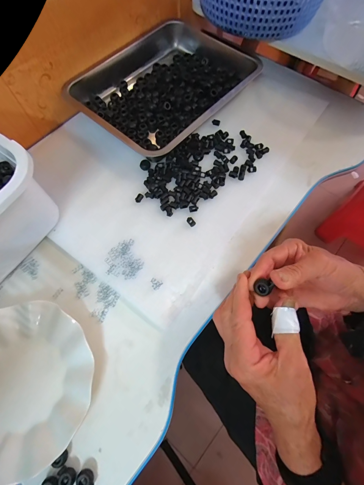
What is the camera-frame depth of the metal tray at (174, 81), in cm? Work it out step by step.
Opposite edges: (63, 94), (261, 63)
True size across the view ≈ 37.7 cm
Apparent size = √((261 - 63)² + (94 - 63)²) = 200 px
Focal length ≈ 250 px
Distance from the camera = focal length · true size / apparent size = 250 · 37.7 / 200 = 47.1 cm
